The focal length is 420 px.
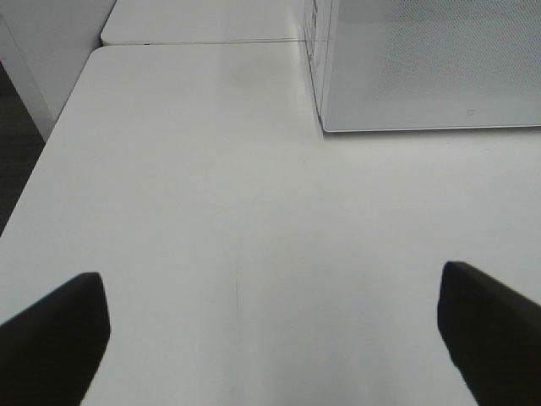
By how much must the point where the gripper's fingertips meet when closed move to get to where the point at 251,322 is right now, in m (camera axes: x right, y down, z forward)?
(-0.015, 0.089, 0.246)

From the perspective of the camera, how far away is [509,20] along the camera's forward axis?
0.42 meters

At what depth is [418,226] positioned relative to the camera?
438mm

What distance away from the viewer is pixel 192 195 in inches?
18.51

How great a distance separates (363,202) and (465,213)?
10.7cm

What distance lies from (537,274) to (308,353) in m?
0.23

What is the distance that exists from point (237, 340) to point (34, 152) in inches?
62.52

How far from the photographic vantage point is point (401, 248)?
16.54 inches

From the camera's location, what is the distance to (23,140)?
169.9 cm

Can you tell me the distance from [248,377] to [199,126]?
32.7cm

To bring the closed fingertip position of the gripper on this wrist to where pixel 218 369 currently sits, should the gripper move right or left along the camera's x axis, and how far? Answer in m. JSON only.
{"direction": "left", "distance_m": 0.041}

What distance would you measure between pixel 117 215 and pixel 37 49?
241mm

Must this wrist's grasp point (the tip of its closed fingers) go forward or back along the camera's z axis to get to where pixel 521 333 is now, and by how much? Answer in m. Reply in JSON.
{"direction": "back", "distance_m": 0.036}

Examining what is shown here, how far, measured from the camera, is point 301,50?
2.238 ft

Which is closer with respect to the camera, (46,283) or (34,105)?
(46,283)

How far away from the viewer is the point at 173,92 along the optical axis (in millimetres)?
606

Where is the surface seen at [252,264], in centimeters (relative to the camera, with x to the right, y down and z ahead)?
(-1.6, 7.8, 40.8)

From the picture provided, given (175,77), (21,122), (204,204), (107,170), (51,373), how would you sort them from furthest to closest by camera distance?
(21,122)
(175,77)
(107,170)
(204,204)
(51,373)

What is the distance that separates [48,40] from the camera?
0.54 meters

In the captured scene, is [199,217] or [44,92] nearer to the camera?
[199,217]

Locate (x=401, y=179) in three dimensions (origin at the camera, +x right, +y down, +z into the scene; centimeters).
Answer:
(15.3, -0.6, 48.4)

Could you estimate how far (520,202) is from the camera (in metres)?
0.46

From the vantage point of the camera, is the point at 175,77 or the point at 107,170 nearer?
the point at 107,170

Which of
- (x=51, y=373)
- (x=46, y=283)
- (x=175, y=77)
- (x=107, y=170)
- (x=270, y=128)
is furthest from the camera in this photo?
(x=175, y=77)

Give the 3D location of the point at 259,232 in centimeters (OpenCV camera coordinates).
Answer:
(-1.0, 5.0, 43.4)

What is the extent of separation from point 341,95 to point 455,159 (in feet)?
0.53

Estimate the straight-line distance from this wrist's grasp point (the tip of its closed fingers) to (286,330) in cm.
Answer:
25.9
